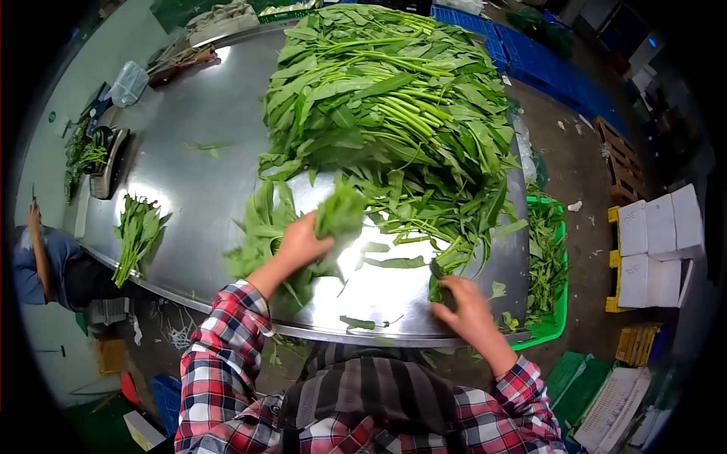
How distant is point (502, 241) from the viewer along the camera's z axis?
0.499 metres

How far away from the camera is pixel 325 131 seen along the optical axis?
381mm

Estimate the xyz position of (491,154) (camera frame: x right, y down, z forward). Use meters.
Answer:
(0.210, -0.124, 0.345)

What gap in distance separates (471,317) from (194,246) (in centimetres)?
66.4

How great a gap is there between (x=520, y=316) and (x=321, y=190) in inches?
22.83

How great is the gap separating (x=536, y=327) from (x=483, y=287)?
58.3 centimetres

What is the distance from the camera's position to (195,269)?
488 mm

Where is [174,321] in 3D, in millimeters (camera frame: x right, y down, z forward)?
(-1367, 664, 1113)

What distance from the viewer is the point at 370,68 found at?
33.9cm

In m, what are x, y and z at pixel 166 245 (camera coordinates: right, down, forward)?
(-0.590, 0.054, 0.490)

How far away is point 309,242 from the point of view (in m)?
0.391

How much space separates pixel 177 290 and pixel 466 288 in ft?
2.301

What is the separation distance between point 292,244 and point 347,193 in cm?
12.7

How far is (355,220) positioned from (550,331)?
91.3cm

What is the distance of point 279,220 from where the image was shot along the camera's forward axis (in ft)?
1.630

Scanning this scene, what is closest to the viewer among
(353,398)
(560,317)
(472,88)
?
(353,398)

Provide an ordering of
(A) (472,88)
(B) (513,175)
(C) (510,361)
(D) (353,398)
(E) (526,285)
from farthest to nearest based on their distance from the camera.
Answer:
(B) (513,175)
(E) (526,285)
(A) (472,88)
(C) (510,361)
(D) (353,398)

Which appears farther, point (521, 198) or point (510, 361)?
point (521, 198)

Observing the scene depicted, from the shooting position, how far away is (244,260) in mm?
439

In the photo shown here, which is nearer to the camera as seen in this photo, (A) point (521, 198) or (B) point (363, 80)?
(B) point (363, 80)

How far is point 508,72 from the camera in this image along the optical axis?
4.682 feet

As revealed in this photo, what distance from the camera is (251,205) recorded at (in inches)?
17.39

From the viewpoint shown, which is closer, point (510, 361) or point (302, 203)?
point (510, 361)
